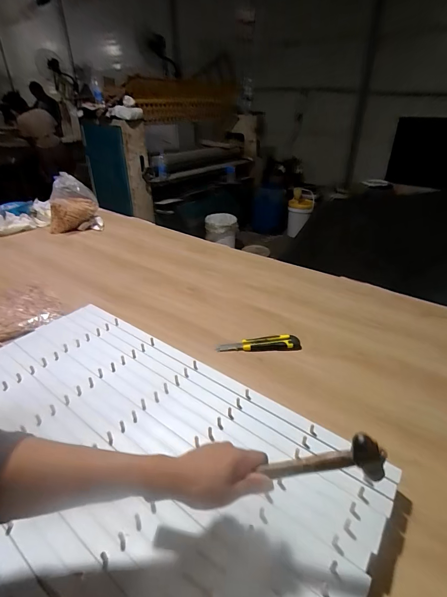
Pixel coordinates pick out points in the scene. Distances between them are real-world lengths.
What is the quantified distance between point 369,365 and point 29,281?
3.335 feet

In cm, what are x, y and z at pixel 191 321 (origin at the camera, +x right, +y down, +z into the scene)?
(-8.9, 6.3, 88.7)

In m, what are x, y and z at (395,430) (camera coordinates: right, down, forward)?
(0.316, 0.242, 0.585)

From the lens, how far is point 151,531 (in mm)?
409

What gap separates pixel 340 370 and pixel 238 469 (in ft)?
1.46

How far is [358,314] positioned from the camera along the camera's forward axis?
0.90 m

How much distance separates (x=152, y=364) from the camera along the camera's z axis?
676 millimetres

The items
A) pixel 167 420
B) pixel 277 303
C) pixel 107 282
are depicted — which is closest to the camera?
pixel 167 420

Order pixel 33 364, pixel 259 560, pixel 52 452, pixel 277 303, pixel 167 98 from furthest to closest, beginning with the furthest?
pixel 167 98 → pixel 277 303 → pixel 33 364 → pixel 259 560 → pixel 52 452

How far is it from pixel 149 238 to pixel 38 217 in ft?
2.05

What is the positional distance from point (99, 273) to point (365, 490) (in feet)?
3.29

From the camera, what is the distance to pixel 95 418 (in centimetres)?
56.3

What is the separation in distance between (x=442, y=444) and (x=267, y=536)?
0.37 m

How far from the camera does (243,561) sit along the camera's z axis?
377mm

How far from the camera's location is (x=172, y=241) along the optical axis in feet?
4.61

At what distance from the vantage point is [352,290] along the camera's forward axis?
102.6cm

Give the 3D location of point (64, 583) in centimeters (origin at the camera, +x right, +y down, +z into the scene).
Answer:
(-18.1, 32.4, 36.2)

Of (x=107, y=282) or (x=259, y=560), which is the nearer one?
(x=259, y=560)

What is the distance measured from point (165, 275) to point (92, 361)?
507 mm

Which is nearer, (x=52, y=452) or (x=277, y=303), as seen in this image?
(x=52, y=452)

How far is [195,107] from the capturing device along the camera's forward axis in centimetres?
254.4

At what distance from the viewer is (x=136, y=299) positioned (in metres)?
0.97

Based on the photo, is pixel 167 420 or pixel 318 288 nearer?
pixel 167 420
